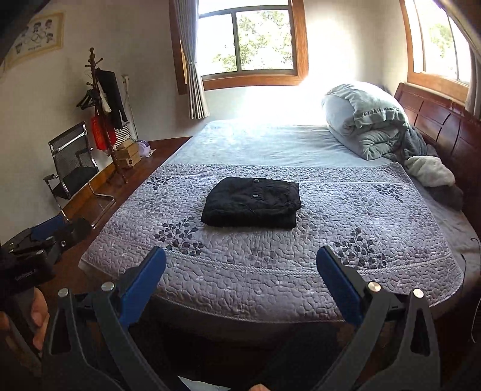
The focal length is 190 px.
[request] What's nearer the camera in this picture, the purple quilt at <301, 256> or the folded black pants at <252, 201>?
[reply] the purple quilt
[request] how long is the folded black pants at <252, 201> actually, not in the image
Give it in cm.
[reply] around 33.5 centimeters
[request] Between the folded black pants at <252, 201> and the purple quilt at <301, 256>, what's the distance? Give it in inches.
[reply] around 9.4 inches
